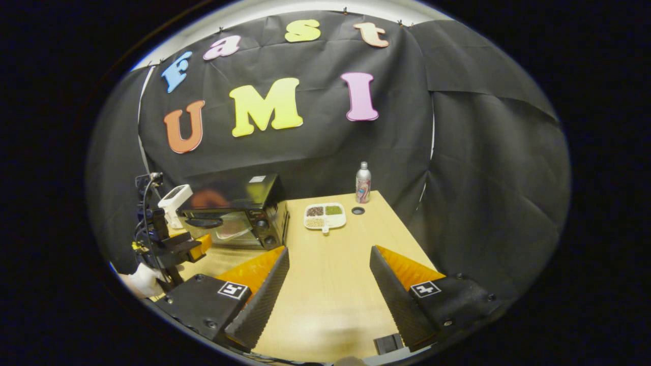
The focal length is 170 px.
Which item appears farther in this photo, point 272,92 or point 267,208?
point 272,92

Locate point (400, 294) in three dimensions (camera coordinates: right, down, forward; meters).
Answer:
(0.043, 0.071, 0.067)

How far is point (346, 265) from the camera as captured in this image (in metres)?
0.399

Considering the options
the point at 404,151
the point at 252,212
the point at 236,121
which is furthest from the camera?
the point at 404,151

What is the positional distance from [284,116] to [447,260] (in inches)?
50.33

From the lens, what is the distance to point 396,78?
0.619m

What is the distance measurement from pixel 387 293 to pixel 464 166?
82.3 centimetres

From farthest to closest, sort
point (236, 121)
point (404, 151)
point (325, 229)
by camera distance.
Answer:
1. point (404, 151)
2. point (236, 121)
3. point (325, 229)

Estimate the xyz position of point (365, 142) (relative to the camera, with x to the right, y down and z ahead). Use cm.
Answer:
(19.1, -24.7, 76.5)

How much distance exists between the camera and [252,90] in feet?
1.968

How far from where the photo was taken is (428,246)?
86.0 cm

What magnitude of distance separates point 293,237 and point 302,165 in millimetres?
407

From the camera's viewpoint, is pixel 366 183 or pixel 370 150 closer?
pixel 366 183

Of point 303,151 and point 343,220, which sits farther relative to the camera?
point 303,151

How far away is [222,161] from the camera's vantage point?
2.329 feet

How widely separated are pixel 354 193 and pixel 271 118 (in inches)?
22.92

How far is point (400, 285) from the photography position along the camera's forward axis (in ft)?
0.242

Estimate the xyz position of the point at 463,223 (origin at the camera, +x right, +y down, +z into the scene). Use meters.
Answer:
(0.709, 0.218, 0.600)

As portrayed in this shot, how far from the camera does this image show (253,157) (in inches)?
28.96

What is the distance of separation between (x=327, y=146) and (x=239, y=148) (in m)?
0.440

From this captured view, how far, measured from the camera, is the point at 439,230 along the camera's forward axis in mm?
774

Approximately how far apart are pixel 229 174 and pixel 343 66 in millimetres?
866

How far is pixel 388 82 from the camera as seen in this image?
63.2 cm
